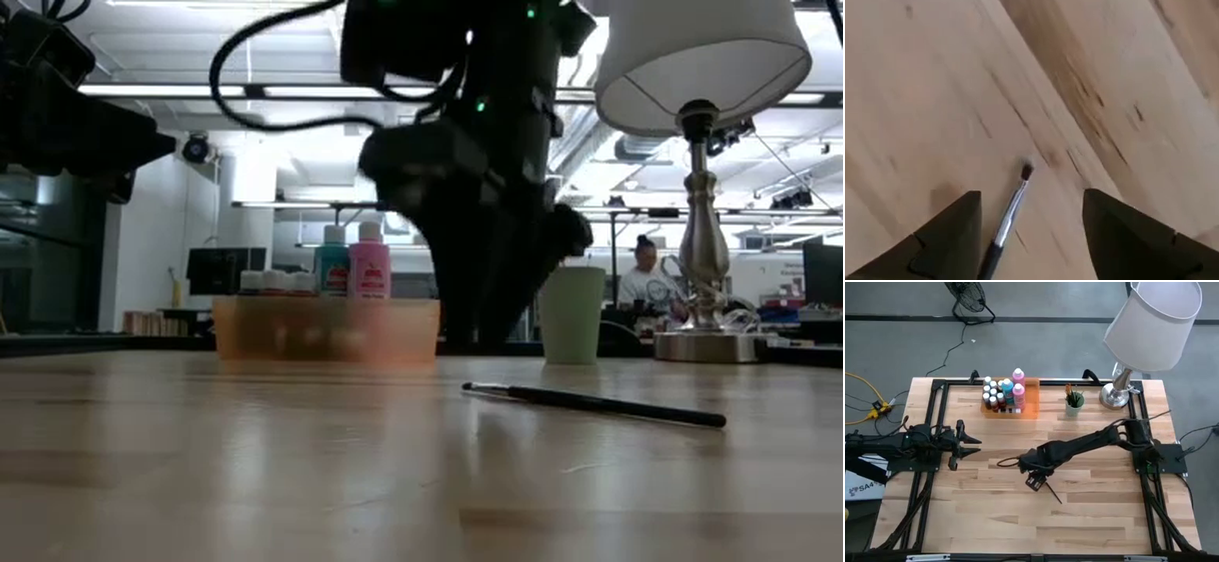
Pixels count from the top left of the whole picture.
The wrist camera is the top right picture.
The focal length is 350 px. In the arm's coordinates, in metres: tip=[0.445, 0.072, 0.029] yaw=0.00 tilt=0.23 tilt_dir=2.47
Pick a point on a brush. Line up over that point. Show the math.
Brush: at (1004, 230)
Where the gripper would land: (1046, 170)
Error right in the image: about -0.018 m
Error up in the image: about -0.026 m
Image right, in the arm's axes = (cos(yaw), sin(yaw)) = (cos(0.00), sin(0.00)) = (1.000, 0.000)
Image up, in the arm's axes = (-sin(yaw), cos(yaw)) = (0.000, 1.000)
Move = error right * image right + error up * image up = -0.018 * (1.000, 0.000) + (-0.026) * (0.000, 1.000) = (-0.018, -0.026) m
New position = tip + move = (0.445, 0.072) + (-0.018, -0.026) = (0.427, 0.046) m
Length of the move = sqrt((-0.018)^2 + (-0.026)^2) = 0.032 m
Already lined up (within 0.02 m)? 0.032 >= 0.02, so no
